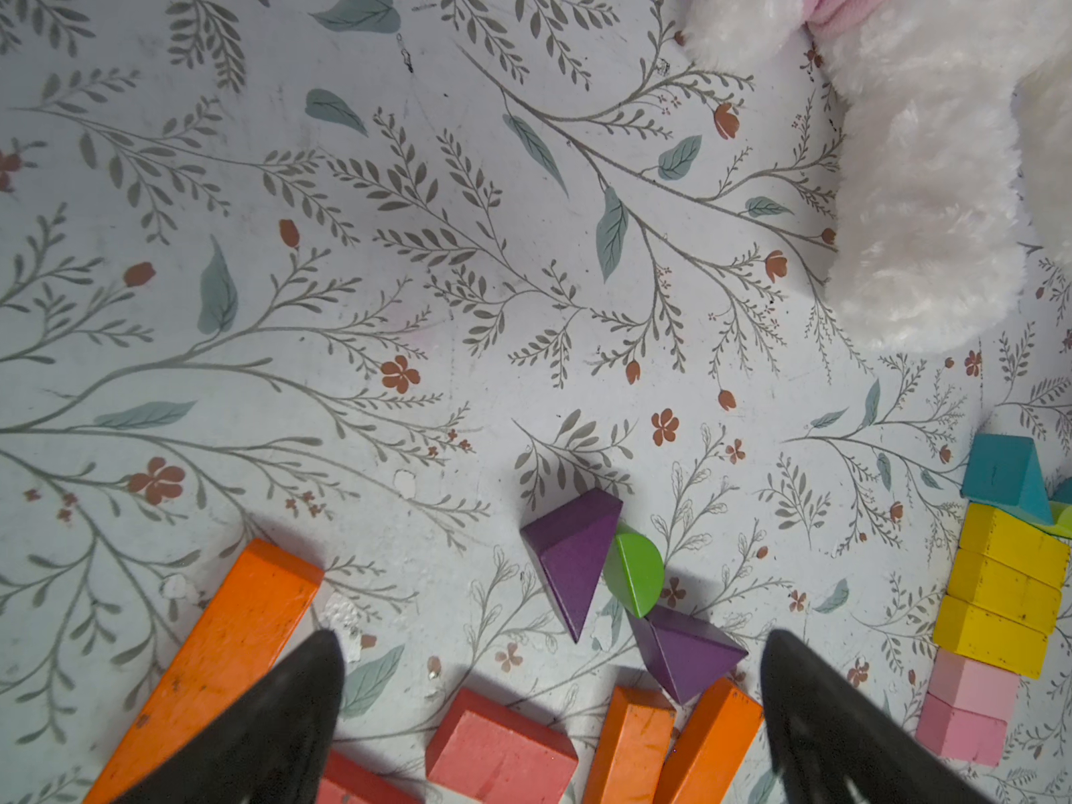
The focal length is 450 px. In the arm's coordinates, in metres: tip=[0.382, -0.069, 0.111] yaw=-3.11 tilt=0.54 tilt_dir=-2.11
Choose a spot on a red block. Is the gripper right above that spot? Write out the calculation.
Red block: pixel (493, 755)
Going straight down, the gripper lands at: (485, 520)
Offset right in the picture: about 0.001 m
Offset up in the picture: about -0.089 m
Picture right, in the arm's axes = (cos(yaw), sin(yaw)) = (cos(-3.11), sin(-3.11)) = (-1.000, -0.032)
Picture up, in the arm's axes = (-sin(yaw), cos(yaw)) = (0.032, -1.000)
Move = offset right * picture right + offset up * picture up = 0.001 * (-1.000, -0.032) + (-0.089) * (0.032, -1.000) = (-0.004, 0.089) m
New position = tip + move = (0.382, -0.069) + (-0.004, 0.089) = (0.378, 0.020) m
Distance to move = sqrt((-0.004)^2 + 0.089^2) = 0.089 m
Lined up (within 0.02 m)? 0.089 >= 0.02, so no
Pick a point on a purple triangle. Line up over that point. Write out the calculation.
Purple triangle: pixel (569, 537)
Going straight down, the gripper lands at: (485, 520)
Offset right in the picture: about 0.031 m
Offset up in the picture: about -0.003 m
Picture right, in the arm's axes = (cos(yaw), sin(yaw)) = (cos(-3.11), sin(-3.11)) = (-1.000, -0.032)
Picture up, in the arm's axes = (-sin(yaw), cos(yaw)) = (0.032, -1.000)
Move = offset right * picture right + offset up * picture up = 0.031 * (-1.000, -0.032) + (-0.003) * (0.032, -1.000) = (-0.031, 0.002) m
New position = tip + move = (0.382, -0.069) + (-0.031, 0.002) = (0.351, -0.067) m
Distance to move = sqrt((-0.031)^2 + 0.002^2) = 0.031 m
Lined up before moving (within 0.02 m)? 0.031 >= 0.02, so no
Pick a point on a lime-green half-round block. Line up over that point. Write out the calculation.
Lime-green half-round block: pixel (636, 567)
Going straight down, the gripper lands at: (485, 520)
Offset right in the picture: about 0.060 m
Offset up in the picture: about -0.018 m
Picture right, in the arm's axes = (cos(yaw), sin(yaw)) = (cos(-3.11), sin(-3.11)) = (-1.000, -0.032)
Picture up, in the arm's axes = (-sin(yaw), cos(yaw)) = (0.032, -1.000)
Move = offset right * picture right + offset up * picture up = 0.060 * (-1.000, -0.032) + (-0.018) * (0.032, -1.000) = (-0.061, 0.016) m
New position = tip + move = (0.382, -0.069) + (-0.061, 0.016) = (0.321, -0.053) m
Distance to move = sqrt((-0.061)^2 + 0.016^2) = 0.063 m
Lined up before moving (within 0.02 m)? 0.063 >= 0.02, so no
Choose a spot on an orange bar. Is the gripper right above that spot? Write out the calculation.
Orange bar: pixel (632, 741)
Going straight down, the gripper lands at: (485, 520)
Offset right in the picture: about 0.065 m
Offset up in the picture: about -0.099 m
Picture right, in the arm's axes = (cos(yaw), sin(yaw)) = (cos(-3.11), sin(-3.11)) = (-1.000, -0.032)
Picture up, in the arm's axes = (-sin(yaw), cos(yaw)) = (0.032, -1.000)
Move = offset right * picture right + offset up * picture up = 0.065 * (-1.000, -0.032) + (-0.099) * (0.032, -1.000) = (-0.068, 0.097) m
New position = tip + move = (0.382, -0.069) + (-0.068, 0.097) = (0.314, 0.028) m
Distance to move = sqrt((-0.068)^2 + 0.097^2) = 0.118 m
Lined up (within 0.02 m)? 0.118 >= 0.02, so no
